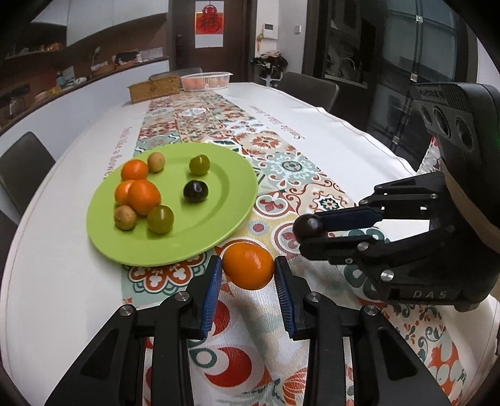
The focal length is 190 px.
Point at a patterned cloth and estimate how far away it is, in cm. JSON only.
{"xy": [300, 175], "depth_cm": 27.3}
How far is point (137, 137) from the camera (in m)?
0.378
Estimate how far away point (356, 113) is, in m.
2.030
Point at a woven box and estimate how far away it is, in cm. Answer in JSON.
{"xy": [155, 89], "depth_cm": 70.2}
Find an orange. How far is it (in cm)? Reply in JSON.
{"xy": [248, 266], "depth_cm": 11.4}
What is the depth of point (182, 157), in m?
0.276
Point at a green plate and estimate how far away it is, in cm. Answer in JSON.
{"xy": [219, 215], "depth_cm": 19.2}
